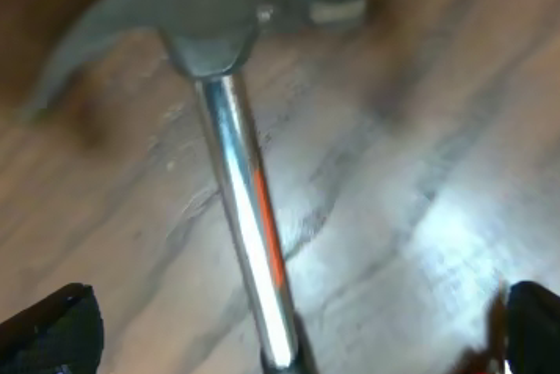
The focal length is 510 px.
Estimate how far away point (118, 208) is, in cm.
12.0
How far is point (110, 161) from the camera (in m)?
0.115
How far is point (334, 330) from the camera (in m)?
0.140
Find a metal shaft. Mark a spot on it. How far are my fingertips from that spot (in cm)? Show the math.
Where the fingertips would meet: pixel (292, 324), depth ≈ 9.5 cm
Metal shaft: pixel (226, 117), depth ≈ 10.8 cm
Forward = object depth − fingertip depth = 10.8 − 9.5 = 1.3 cm
Right of the fingertips ≈ -1.4 cm
Down from the fingertips ≈ -3.9 cm
Distance = √(forward² + right² + down²) = √(1.3² + (-1.4)² + (-3.9)²) = 4.3 cm
